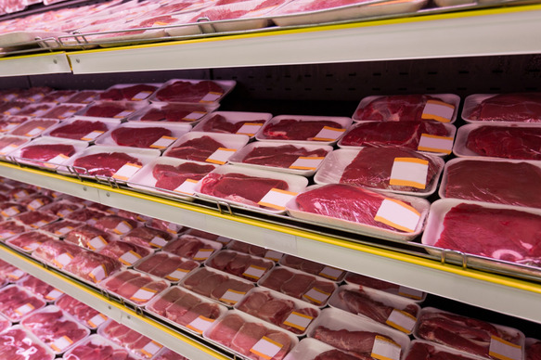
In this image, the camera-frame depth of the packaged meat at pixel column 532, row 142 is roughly 640 mm.
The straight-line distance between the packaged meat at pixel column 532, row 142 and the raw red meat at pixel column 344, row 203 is 290 mm.
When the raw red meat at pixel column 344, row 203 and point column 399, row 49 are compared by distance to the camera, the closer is point column 399, row 49.
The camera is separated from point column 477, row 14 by 428 mm.
